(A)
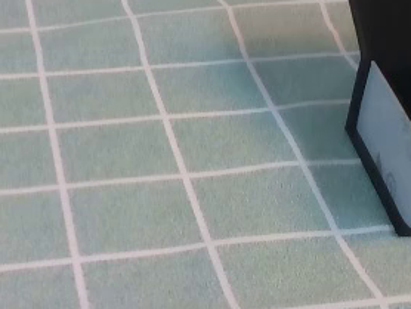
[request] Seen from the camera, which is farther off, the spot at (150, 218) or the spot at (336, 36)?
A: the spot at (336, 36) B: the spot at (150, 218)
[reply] A
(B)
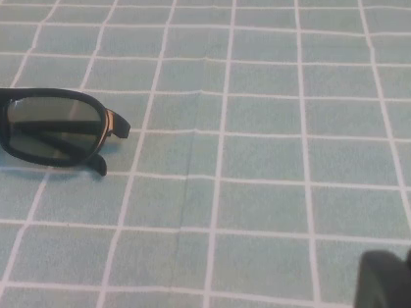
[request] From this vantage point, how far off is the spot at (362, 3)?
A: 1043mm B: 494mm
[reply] B
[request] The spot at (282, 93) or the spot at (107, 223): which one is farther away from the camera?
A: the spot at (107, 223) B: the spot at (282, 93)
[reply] B
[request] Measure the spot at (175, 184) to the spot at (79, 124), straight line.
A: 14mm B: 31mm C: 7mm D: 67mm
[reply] D
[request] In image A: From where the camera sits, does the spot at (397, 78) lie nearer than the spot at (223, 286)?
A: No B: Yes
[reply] A
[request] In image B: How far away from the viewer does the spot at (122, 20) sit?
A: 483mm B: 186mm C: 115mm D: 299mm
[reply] A
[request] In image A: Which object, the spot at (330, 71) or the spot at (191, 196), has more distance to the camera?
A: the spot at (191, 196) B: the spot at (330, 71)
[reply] B
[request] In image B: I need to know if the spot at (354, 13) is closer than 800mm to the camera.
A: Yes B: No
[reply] A
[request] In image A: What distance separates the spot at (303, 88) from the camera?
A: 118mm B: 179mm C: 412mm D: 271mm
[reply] C
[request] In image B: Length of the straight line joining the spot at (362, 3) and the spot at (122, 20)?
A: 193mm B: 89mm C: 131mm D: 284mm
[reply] A
